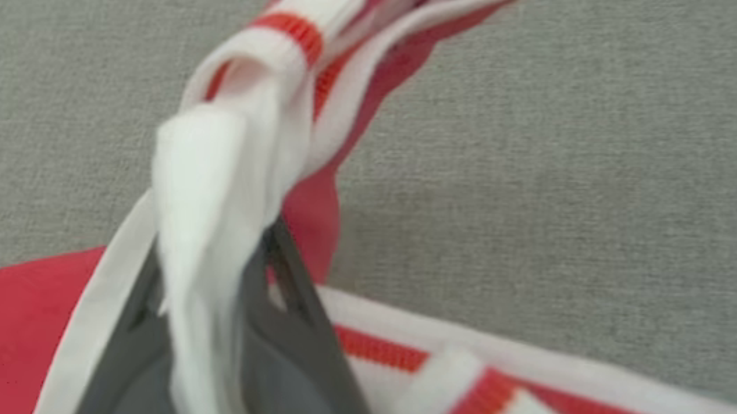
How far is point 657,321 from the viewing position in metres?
0.217

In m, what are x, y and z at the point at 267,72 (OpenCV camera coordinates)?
(-0.013, -0.018, 0.090)

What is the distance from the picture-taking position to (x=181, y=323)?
0.077 metres

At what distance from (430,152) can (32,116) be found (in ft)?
0.550

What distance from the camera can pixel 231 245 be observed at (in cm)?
8.5

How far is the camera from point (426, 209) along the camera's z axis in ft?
0.779

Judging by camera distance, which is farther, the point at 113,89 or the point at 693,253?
the point at 113,89

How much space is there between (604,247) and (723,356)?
0.132 feet

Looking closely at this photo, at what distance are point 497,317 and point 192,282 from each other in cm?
15.3

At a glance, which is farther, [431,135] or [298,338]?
[431,135]

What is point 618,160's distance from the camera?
0.240m

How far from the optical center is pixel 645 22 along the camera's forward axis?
0.266m

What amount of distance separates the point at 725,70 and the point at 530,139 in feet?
0.214

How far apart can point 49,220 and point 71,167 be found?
24 mm

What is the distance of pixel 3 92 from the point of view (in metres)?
0.284

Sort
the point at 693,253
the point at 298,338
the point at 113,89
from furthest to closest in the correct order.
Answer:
the point at 113,89, the point at 693,253, the point at 298,338

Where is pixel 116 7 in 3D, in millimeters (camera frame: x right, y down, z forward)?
(-116, -94, 302)

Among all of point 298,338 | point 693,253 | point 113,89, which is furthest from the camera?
point 113,89

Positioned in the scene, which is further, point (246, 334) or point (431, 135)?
point (431, 135)

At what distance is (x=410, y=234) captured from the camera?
23.4cm

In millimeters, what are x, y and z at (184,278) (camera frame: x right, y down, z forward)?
(-21, 9, 79)

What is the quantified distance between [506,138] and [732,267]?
0.237 ft

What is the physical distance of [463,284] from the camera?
0.225 metres
